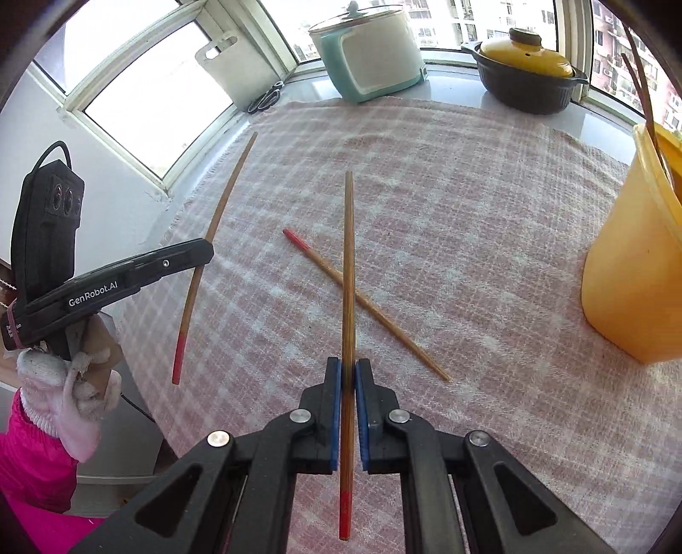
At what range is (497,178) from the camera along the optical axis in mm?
211

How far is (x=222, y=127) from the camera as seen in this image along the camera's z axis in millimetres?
517

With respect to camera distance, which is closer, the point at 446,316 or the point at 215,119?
the point at 446,316

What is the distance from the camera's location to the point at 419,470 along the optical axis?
0.178 ft

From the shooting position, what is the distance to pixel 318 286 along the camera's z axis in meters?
0.24

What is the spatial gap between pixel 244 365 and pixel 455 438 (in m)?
0.21

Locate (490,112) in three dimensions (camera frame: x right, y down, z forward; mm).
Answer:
(200, -250, 247)

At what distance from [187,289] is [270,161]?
22.8cm

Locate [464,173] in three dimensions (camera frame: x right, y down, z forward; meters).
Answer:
(0.125, -0.126, 0.226)

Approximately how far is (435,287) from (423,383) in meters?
0.07

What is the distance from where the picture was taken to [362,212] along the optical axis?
25.2 cm

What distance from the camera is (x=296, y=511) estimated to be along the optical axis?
0.546 feet

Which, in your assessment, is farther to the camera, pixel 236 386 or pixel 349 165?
pixel 349 165

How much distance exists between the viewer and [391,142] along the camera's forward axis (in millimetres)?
279

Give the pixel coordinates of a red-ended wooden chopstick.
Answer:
[348, 273]

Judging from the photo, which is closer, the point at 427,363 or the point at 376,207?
the point at 427,363

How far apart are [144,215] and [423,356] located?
0.61m

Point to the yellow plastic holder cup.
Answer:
(640, 273)

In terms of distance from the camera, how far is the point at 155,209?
1.507 ft
